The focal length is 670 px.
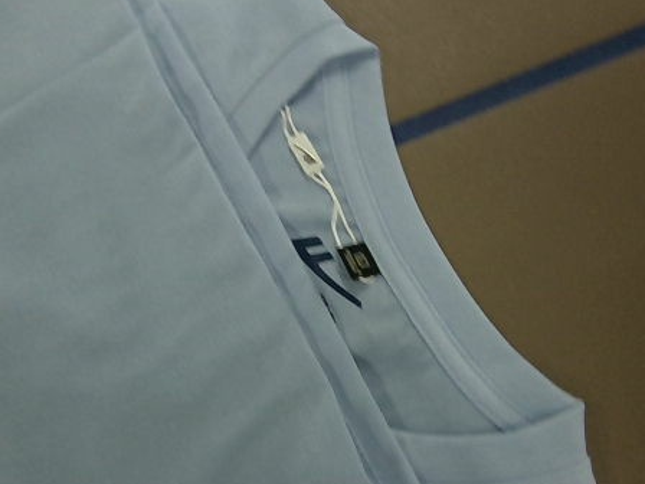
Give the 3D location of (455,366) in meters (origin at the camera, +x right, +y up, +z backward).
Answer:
(0.049, -0.046, -0.250)

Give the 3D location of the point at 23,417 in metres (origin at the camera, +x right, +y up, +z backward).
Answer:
(-0.117, -0.069, -0.254)

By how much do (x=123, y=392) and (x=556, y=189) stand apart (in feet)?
0.607

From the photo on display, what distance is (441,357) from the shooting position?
251 millimetres

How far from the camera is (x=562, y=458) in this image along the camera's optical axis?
0.239m

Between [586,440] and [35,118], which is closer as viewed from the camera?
[586,440]

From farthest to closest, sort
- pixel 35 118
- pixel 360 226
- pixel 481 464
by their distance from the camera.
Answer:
1. pixel 35 118
2. pixel 360 226
3. pixel 481 464

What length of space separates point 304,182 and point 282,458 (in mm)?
107

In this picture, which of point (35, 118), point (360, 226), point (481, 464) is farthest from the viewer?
point (35, 118)

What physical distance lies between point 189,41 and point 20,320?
137 mm

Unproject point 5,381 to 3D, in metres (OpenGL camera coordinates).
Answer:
(-0.126, -0.055, -0.258)

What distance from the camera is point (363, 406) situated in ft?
0.813

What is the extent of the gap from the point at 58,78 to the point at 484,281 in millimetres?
200

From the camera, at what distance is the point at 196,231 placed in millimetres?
267

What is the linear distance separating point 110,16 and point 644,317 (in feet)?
0.822

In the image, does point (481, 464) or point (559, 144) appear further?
point (559, 144)

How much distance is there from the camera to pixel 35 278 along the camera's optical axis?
0.875 ft

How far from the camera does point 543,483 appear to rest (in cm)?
23.8

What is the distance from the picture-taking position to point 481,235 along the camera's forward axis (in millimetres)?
261

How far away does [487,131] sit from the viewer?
270mm

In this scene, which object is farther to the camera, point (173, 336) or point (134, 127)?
point (134, 127)

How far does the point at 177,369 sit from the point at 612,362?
0.527ft

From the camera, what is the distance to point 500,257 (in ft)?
0.849
